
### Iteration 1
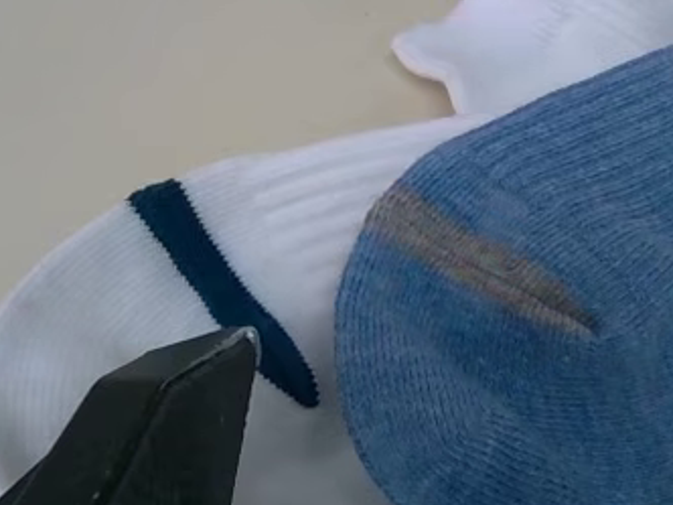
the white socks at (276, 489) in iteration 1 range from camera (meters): 0.11

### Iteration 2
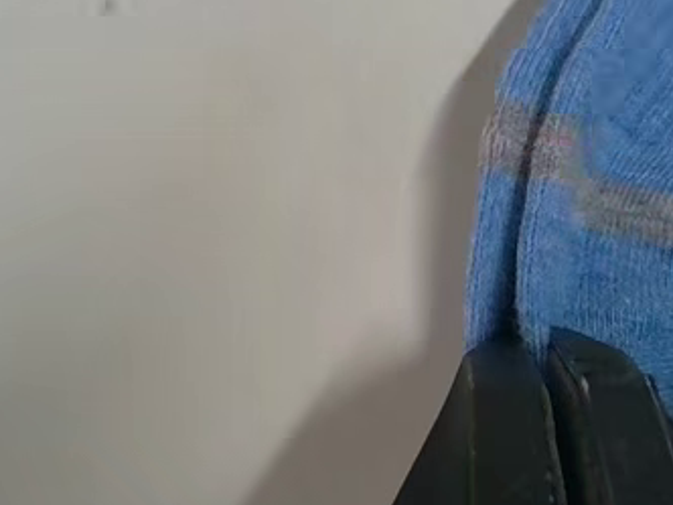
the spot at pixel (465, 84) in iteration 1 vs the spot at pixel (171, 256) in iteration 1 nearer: spot at pixel (171, 256) in iteration 1

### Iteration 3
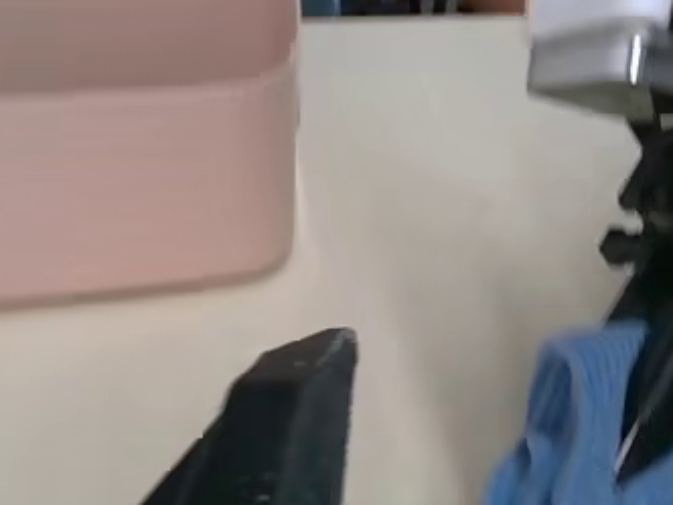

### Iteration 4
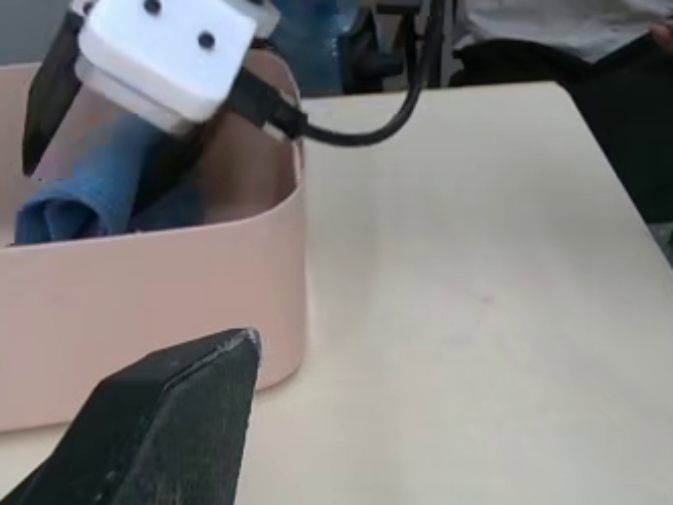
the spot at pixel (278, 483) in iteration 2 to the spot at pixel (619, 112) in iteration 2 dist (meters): 0.06
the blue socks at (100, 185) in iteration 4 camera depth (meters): 0.35
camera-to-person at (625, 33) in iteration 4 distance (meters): 0.92
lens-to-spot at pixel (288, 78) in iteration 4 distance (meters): 0.38
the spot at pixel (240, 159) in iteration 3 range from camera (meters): 0.33
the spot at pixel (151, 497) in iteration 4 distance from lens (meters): 0.07
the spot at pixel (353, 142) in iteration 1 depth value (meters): 0.14
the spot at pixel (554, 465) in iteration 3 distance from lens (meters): 0.21
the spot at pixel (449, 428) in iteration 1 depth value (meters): 0.10
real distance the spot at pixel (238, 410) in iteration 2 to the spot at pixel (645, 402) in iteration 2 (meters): 0.05
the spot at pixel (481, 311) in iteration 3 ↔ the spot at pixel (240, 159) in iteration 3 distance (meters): 0.11
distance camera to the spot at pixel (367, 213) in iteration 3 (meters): 0.39
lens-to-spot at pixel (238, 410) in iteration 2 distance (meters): 0.09
